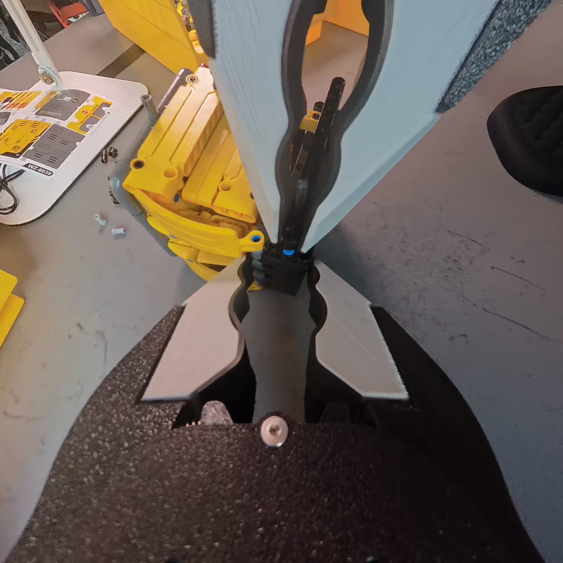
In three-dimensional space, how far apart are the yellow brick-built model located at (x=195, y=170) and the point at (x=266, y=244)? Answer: 5 centimetres
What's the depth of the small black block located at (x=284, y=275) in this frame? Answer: 14 centimetres
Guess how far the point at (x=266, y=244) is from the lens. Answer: 12 centimetres
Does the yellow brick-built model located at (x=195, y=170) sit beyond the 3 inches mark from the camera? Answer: yes
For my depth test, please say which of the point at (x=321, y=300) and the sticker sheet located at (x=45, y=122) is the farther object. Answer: the sticker sheet located at (x=45, y=122)
